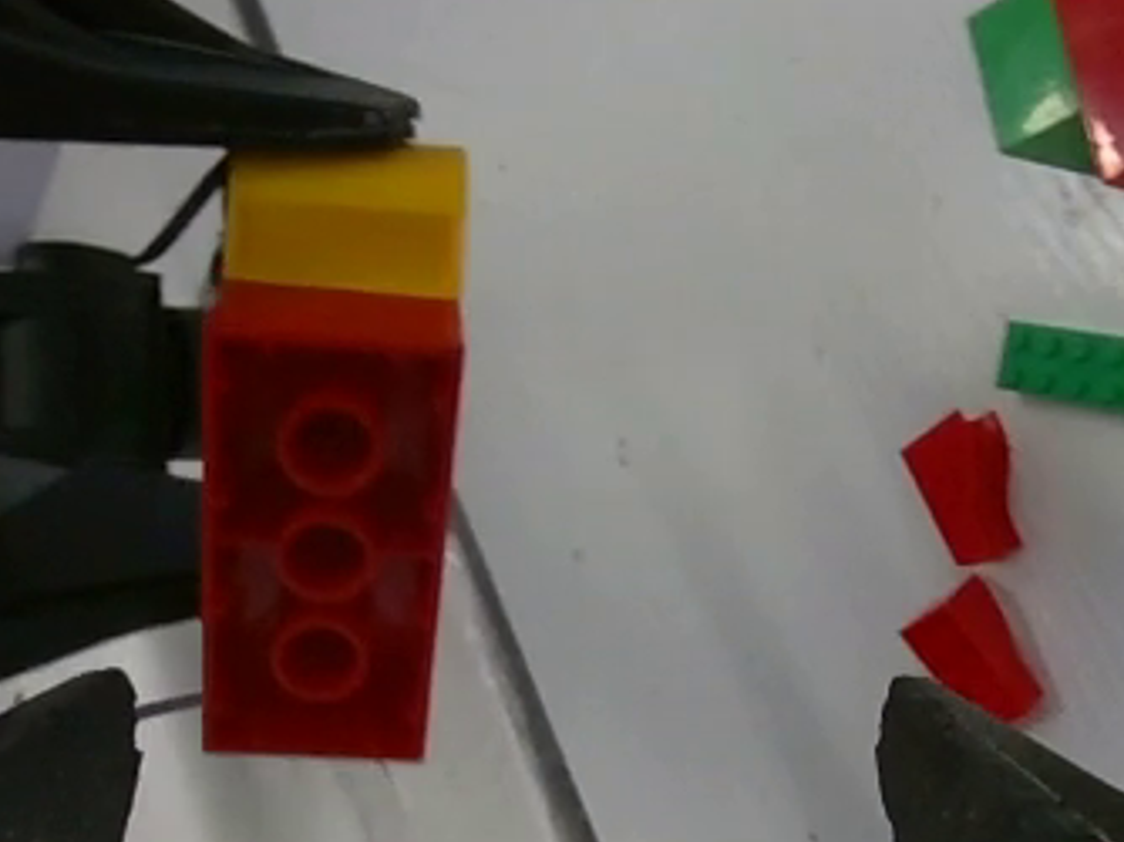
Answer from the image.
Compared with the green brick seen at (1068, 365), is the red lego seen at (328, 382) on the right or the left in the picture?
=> left
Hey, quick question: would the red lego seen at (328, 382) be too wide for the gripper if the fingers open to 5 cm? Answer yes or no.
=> No
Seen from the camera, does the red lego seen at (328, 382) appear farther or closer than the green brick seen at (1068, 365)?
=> closer
